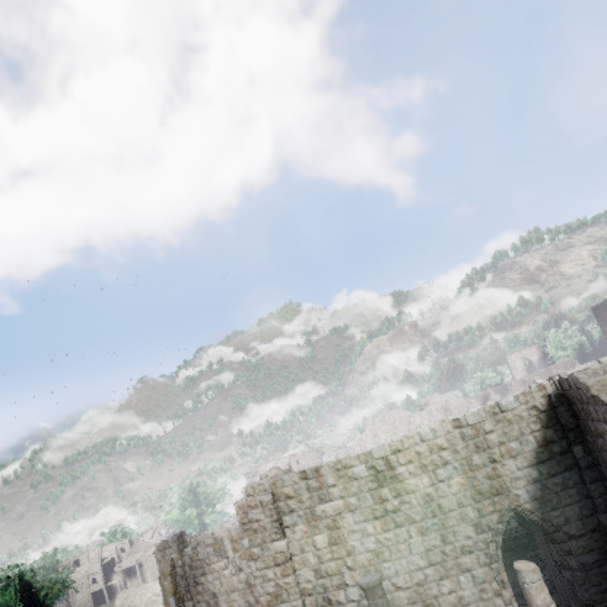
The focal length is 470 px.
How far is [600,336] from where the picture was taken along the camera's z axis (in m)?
68.9

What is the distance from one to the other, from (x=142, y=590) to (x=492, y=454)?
226ft

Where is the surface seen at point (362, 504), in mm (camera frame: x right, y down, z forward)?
(1815, 6254, 13674)

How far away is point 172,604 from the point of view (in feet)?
74.0

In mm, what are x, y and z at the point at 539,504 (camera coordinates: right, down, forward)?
(6582, 5693, 12459)

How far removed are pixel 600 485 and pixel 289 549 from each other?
354 inches

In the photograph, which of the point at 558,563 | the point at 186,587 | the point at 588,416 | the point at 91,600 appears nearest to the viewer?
the point at 588,416

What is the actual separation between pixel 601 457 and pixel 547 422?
5.89 ft

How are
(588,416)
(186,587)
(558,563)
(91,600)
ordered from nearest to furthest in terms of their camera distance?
(588,416) → (558,563) → (186,587) → (91,600)

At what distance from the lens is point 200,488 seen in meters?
72.7

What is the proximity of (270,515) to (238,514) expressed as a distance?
107 cm

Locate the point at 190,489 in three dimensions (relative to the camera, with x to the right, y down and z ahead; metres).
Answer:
(-18.26, 30.58, 72.20)

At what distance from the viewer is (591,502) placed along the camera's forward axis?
39.8ft

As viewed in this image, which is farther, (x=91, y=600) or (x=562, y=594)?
(x=91, y=600)

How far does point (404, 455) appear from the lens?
1377cm

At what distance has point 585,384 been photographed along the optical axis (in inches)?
400

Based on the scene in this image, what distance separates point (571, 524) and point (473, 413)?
383cm

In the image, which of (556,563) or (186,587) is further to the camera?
(186,587)

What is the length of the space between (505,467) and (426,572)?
3.81 meters

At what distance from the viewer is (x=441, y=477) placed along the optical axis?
43.7 ft

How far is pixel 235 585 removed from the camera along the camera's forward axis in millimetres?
23146

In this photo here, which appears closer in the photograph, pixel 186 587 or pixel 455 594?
pixel 455 594

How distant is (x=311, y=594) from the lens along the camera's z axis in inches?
525
